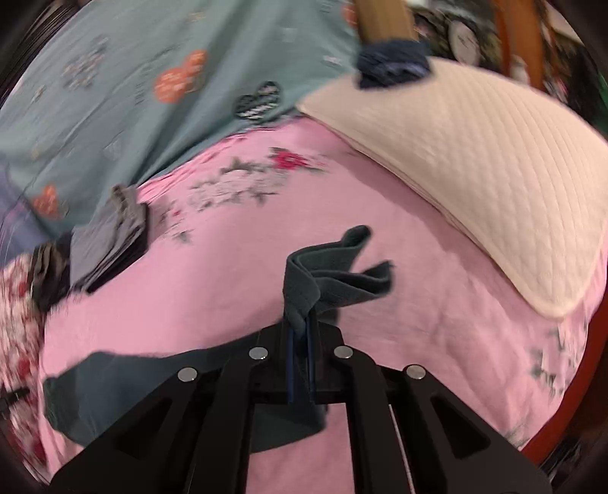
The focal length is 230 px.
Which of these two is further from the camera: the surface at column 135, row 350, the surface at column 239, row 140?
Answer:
surface at column 239, row 140
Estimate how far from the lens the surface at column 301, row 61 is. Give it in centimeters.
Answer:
50.2
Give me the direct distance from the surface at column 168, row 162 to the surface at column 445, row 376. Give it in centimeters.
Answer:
70.9
